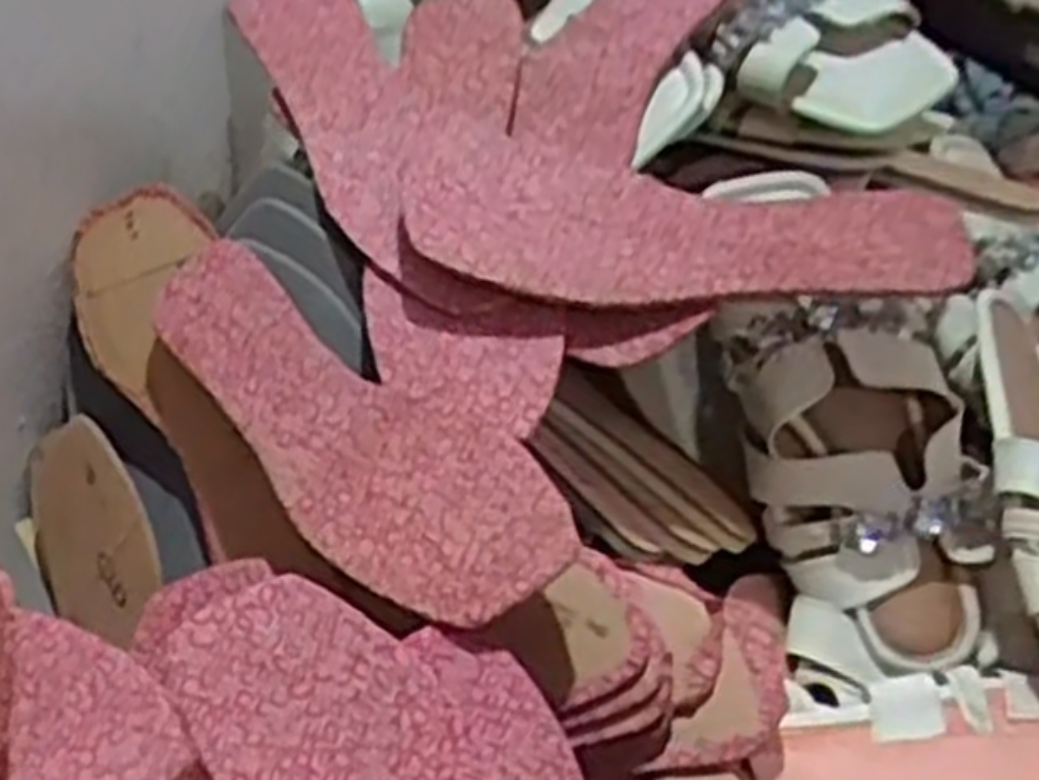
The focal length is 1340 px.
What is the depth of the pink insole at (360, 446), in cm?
56.4
